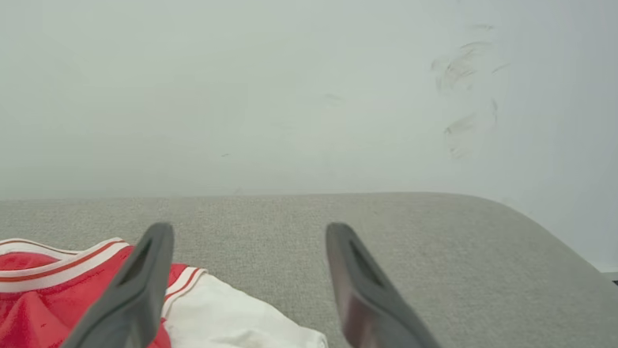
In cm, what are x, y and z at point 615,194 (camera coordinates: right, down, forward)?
(53.9, 4.0, 76.0)

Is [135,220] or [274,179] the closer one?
[135,220]

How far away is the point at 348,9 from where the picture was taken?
0.560 metres

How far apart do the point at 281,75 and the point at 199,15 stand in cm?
14.0

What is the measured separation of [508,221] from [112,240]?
0.400m

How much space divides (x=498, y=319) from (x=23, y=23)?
2.112 feet

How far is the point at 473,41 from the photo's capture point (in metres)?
0.606

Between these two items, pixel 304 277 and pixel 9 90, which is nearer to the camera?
pixel 304 277

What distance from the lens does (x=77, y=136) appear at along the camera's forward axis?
21.89 inches

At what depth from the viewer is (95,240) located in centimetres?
32.1

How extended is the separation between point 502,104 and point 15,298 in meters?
0.677

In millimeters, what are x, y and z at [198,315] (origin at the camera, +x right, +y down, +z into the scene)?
(-71, 92, 236)

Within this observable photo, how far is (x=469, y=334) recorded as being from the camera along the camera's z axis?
0.271 metres

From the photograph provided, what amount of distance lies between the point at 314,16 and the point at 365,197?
266mm

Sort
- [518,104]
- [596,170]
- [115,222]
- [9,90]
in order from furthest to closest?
[596,170] > [518,104] > [9,90] > [115,222]

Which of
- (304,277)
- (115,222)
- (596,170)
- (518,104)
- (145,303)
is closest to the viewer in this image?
(145,303)

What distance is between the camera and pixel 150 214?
0.383 m

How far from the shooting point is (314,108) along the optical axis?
606 millimetres

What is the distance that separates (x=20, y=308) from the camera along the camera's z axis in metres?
0.216

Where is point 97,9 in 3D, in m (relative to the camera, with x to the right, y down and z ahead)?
(-0.285, -0.224, 0.499)

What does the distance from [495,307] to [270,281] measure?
0.168 meters

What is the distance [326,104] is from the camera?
0.606 meters

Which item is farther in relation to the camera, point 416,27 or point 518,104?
point 518,104
